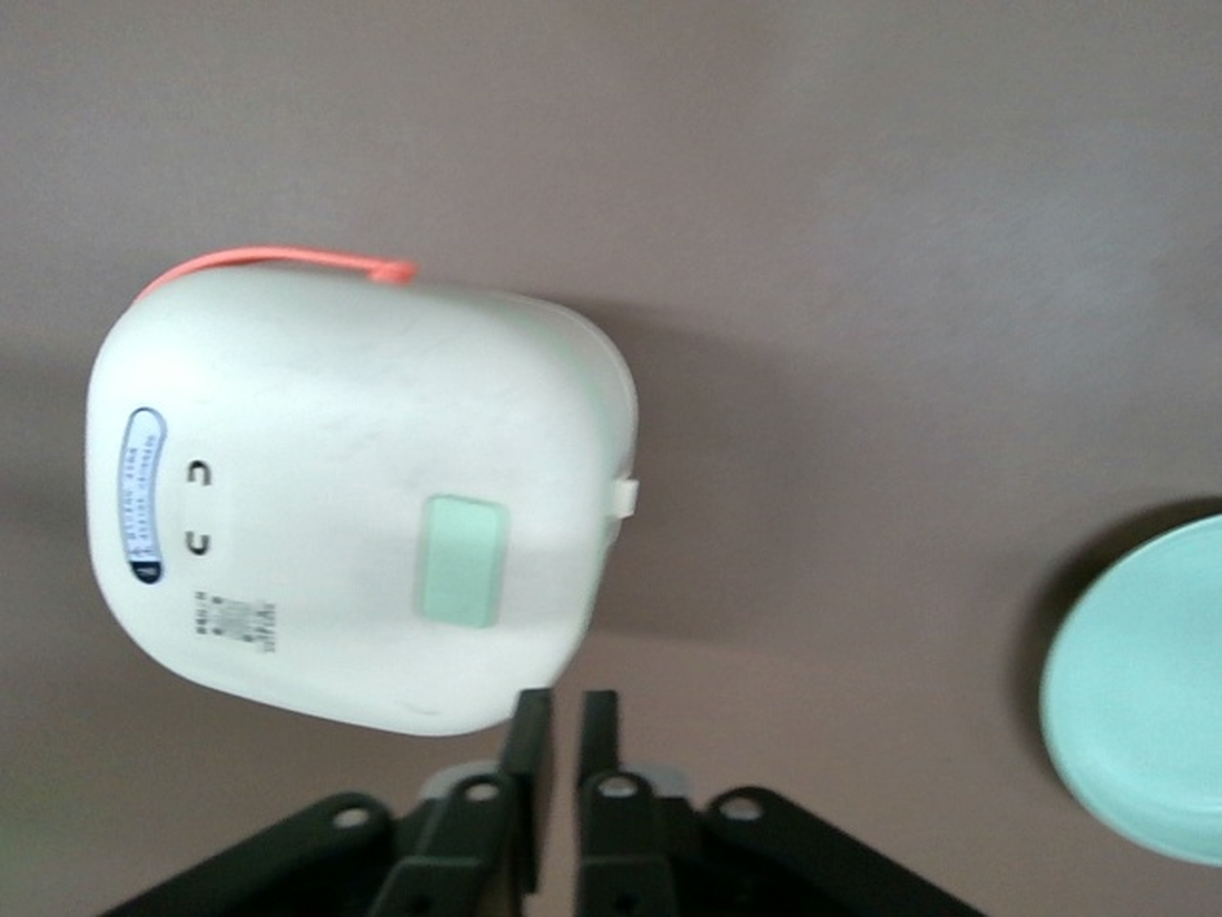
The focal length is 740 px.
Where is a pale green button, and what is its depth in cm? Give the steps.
Pixel: (464, 530)
Edge pixels: (422, 557), (503, 567)
Size in pixels = √((503 - 422)² + (567 - 557)²) = 82 px
Actual size ≈ 2.7 cm
Distance from the camera = focal length × actual size / size in pixels = 740 × 2.7 / 82 = 24.4 cm
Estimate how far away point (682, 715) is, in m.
0.444
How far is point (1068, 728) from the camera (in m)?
0.393
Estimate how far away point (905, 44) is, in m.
0.351
